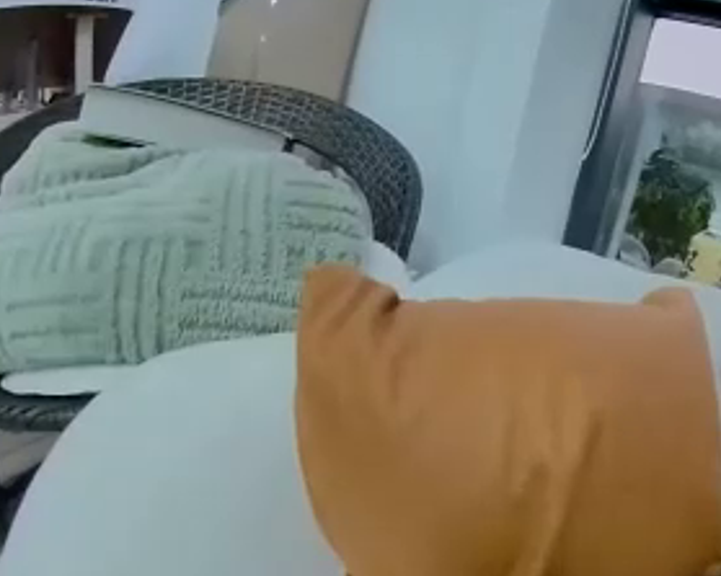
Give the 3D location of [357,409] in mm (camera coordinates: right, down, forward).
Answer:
(-2, 38, 126)

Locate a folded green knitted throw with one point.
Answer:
[133,254]

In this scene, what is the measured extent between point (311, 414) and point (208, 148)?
1.190ft

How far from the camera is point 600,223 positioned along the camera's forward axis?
0.72m

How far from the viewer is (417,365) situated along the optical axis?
12.4 centimetres

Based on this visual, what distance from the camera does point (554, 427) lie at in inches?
3.93

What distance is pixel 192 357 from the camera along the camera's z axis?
213 mm

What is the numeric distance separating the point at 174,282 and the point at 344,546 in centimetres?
19.4

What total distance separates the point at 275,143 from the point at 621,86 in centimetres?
60.7

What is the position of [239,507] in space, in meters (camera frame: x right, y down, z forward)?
(-0.060, 0.091, 0.162)

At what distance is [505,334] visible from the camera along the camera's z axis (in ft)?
0.39

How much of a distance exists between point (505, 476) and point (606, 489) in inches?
1.32

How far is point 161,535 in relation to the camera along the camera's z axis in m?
0.15

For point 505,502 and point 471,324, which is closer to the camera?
point 505,502

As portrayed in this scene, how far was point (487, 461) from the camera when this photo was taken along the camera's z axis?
102 millimetres

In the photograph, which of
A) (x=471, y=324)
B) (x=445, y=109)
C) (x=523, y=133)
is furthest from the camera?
(x=445, y=109)

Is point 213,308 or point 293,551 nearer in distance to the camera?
point 293,551

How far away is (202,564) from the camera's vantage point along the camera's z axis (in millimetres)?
144

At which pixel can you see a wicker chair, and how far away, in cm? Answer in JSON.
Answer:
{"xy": [326, 148], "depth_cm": 62.5}
